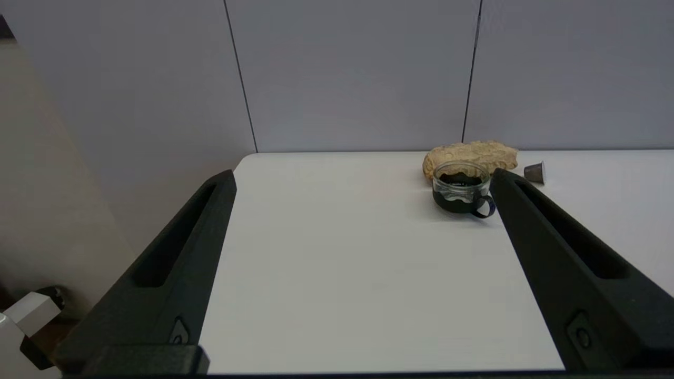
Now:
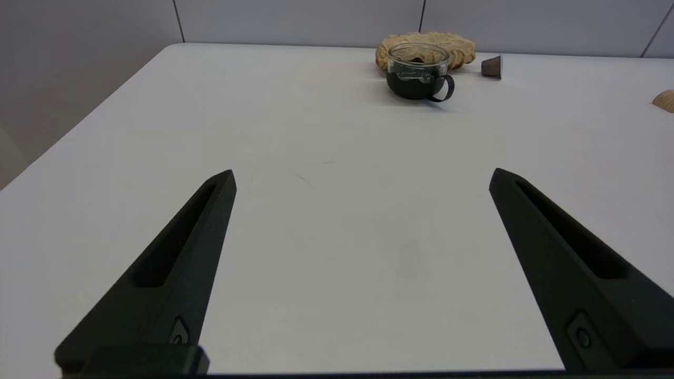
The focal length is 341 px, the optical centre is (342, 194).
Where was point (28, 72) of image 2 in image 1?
[138, 177]
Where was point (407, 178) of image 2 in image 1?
[451, 307]
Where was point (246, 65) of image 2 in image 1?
[308, 176]
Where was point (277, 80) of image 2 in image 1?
[336, 192]
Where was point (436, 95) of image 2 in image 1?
[479, 209]
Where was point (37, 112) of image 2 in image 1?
[140, 206]
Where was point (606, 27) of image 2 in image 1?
[655, 123]
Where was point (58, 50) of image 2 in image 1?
[161, 161]
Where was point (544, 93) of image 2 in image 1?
[590, 201]
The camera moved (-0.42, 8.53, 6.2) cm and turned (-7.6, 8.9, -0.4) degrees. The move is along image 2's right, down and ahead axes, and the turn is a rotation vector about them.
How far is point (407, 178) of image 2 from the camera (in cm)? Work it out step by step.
Match in image 1: (451, 307)
Lens distortion: small
Corrected for the turn = (451, 307) rotated by (7.6, -8.9, 0.4) degrees = (392, 256)
Disparity in y = 256 - 178 = 78 px
Pixels from centre = 256 - 194 = 62 px
Depth = (focal length · move down - pixels from centre · move ahead) / disparity = (341 · 8.53 - 62 · 6.2) / 78 = (2908.73 - 384.4) / 78 = 2524.33 / 78 = 32.4 cm
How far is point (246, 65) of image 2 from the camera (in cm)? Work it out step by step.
Match in image 1: (308, 176)
Lens distortion: small
Corrected for the turn = (308, 176) rotated by (7.6, -8.9, 0.4) degrees = (252, 128)
Disparity in y = 128 - 65 = 63 px
Pixels from centre = 128 - 194 = -66 px
Depth = (focal length · move down - pixels from centre · move ahead) / disparity = (341 · 8.53 - (-66) · 6.2) / 63 = (2908.73 - (-409.2)) / 63 = 3317.93 / 63 = 52.7 cm
